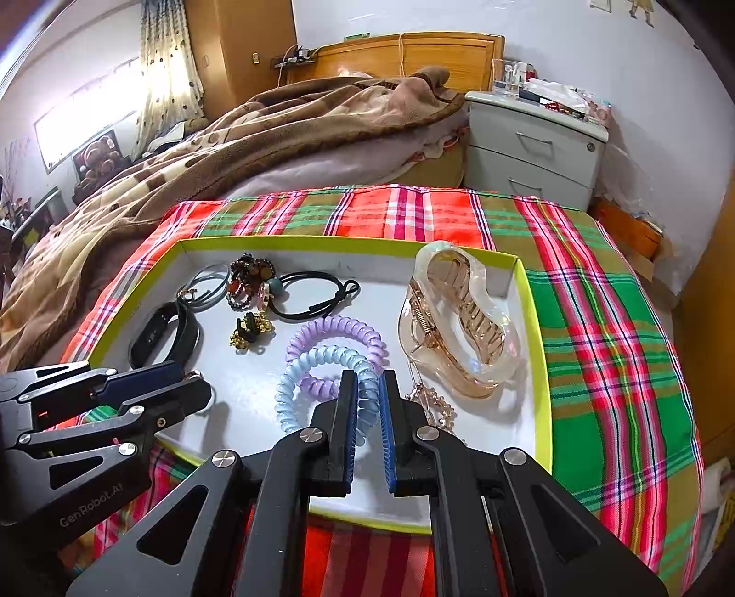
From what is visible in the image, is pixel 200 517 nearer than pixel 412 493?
Yes

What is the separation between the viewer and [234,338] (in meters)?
0.160

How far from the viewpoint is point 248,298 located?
0.187m

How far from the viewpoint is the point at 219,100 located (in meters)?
1.411

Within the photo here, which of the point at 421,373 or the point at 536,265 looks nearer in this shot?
the point at 421,373

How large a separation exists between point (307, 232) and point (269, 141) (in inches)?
14.70

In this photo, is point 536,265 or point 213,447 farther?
point 536,265

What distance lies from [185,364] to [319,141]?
473 mm

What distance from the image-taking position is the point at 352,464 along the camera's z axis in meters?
0.069

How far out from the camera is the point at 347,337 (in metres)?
0.164

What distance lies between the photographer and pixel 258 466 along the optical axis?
2.55 inches

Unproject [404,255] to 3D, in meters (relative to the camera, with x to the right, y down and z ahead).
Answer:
(0.025, -0.034, 0.177)

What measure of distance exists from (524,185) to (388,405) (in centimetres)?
78.4

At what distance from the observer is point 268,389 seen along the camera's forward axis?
145 mm

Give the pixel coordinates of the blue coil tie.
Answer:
(288, 390)

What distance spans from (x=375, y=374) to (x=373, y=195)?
20.5 centimetres

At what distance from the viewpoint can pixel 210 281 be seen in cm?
21.0

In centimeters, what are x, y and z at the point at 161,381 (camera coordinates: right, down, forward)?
(-11.9, 4.3, 12.9)
